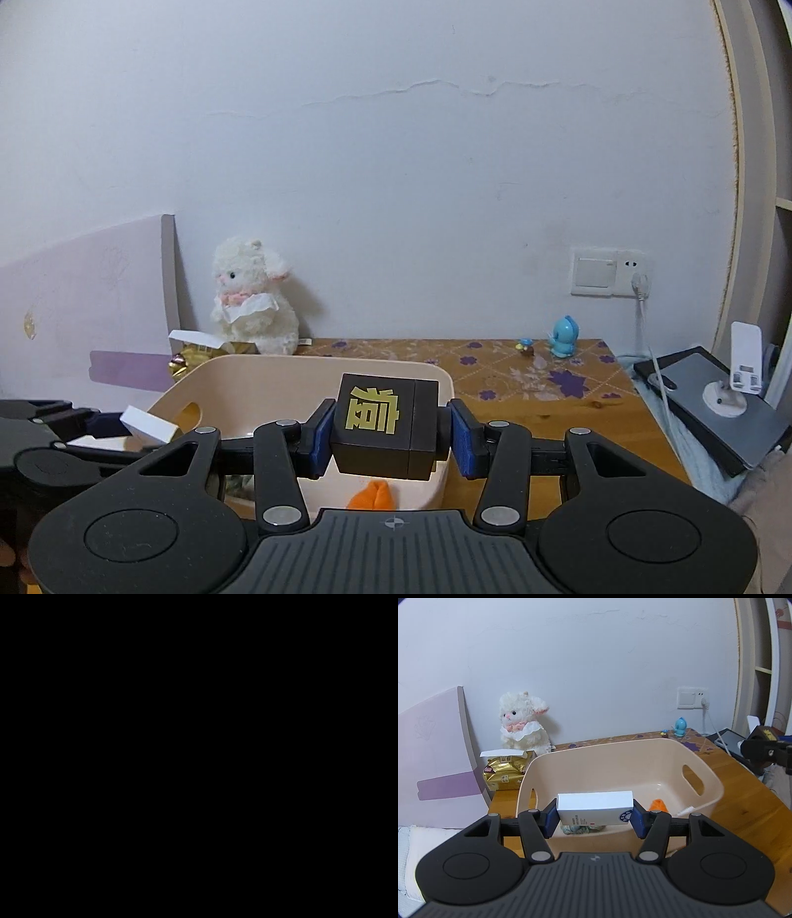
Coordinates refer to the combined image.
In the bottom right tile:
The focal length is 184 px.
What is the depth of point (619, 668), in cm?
54.5
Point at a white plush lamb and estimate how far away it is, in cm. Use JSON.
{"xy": [523, 723], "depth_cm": 47.4}
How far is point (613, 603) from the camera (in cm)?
42.9
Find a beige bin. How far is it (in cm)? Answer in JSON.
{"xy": [619, 767], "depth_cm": 37.5}
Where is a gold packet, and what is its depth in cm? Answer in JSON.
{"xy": [506, 770], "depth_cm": 41.9}
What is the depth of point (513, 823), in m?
0.090
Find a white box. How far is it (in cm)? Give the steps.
Position in the image: (595, 811)
Edges: (557, 811), (633, 808)
Size in pixels = √((633 − 557)² + (811 − 808)²) = 76 px
Real size ≈ 5.3 cm
Depth = focal length × real size / size in pixels = 184 × 5.3 / 76 = 12.8 cm
